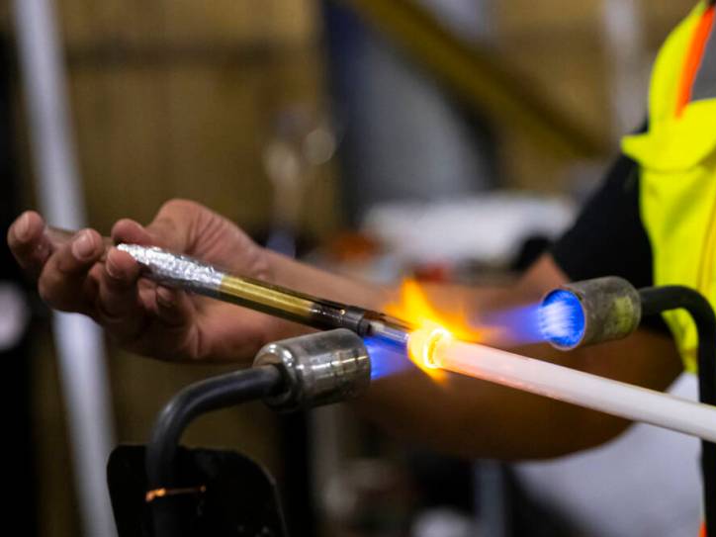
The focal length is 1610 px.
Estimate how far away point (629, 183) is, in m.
1.609
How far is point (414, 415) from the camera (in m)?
1.616
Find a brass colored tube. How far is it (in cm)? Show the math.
Location: (253, 292)
Edge pixels: (48, 232), (404, 336)
Size in the image = √((404 - 48)² + (336 - 232)²) = 371 px
True size ≈ 28.0 cm
Distance from the camera = focal length · true size / size in the image = 1610 · 28.0 / 371 = 121.5 cm
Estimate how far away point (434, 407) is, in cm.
161.8
